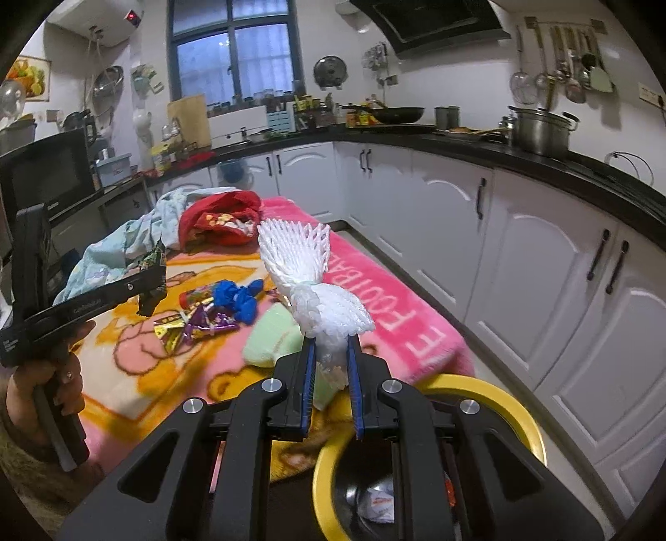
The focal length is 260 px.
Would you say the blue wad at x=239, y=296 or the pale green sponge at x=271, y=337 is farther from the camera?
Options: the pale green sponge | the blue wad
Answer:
the blue wad
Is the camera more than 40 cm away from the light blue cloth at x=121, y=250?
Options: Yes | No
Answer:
Yes
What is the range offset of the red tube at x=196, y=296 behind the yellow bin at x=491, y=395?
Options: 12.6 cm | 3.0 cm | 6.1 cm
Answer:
12.6 cm
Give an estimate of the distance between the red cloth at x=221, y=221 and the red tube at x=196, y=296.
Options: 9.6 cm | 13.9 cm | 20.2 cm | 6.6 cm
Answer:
20.2 cm
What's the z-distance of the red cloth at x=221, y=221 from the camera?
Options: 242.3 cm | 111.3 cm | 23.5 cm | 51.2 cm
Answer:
51.2 cm
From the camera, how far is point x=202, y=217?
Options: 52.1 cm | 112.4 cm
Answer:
52.1 cm
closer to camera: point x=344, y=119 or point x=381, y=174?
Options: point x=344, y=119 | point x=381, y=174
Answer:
point x=381, y=174
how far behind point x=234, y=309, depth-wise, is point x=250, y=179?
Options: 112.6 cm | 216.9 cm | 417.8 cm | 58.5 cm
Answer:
112.6 cm
